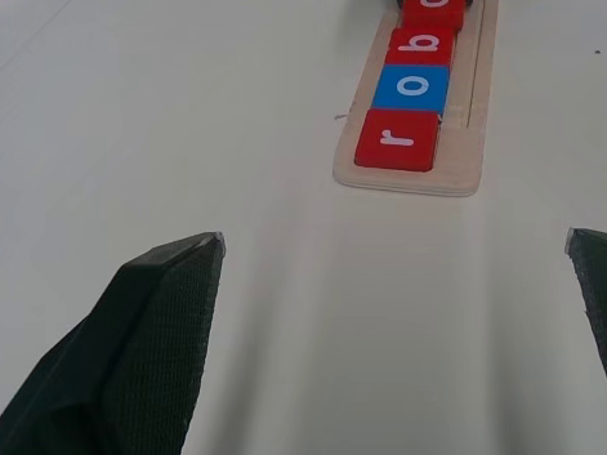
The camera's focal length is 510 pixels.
Suppose the red tile at pixel (415, 44) gets bumped rightward in the photo. Does that move it toward the centre?
no

A hand reaching in from which edge of the photo is more likely to knock the red tile at pixel (415, 44), left or right?
right

If the photo is revealed on screen with a downward wipe, which of the red block at pixel (398, 139) or the red tile at pixel (415, 44) shows up first?
the red tile

